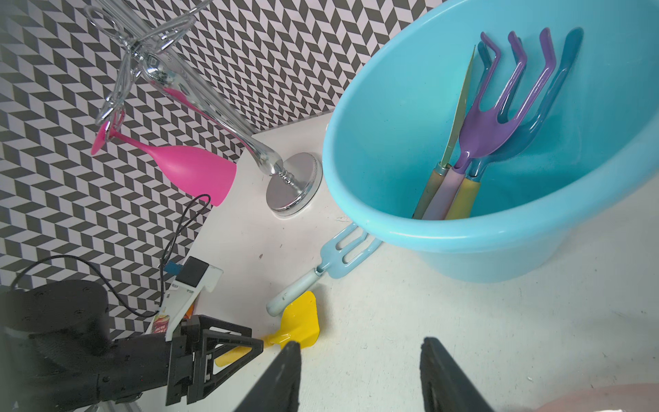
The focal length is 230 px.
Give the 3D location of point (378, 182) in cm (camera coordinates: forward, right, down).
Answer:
(25.0, 3.7, -3.3)

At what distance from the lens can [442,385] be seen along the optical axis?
2.64 inches

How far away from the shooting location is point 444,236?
0.377 ft

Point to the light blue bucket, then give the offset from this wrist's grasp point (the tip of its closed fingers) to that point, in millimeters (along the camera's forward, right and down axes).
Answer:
(463, 235), offset (16, 52, -42)

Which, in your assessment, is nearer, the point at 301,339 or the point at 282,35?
the point at 301,339

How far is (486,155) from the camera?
214mm

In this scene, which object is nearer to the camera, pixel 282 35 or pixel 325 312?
pixel 325 312

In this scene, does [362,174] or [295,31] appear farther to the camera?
[295,31]

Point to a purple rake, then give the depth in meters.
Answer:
(488, 125), 0.216 meters

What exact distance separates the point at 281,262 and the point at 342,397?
22.0cm

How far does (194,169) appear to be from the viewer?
1.277ft

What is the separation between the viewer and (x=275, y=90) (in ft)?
2.06

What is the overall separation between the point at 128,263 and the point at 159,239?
85mm

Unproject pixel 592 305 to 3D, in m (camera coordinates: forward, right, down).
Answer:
(0.205, 0.222, 0.076)

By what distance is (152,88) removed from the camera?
0.62 m

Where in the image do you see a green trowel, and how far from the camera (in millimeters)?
[460,107], 229 millimeters

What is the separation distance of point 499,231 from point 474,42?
0.20 m

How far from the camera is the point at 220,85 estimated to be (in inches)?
26.85

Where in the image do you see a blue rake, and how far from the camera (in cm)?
(549, 103), 18.4 cm

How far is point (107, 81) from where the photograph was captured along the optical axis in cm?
54.7

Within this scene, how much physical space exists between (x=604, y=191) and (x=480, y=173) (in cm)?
14.1
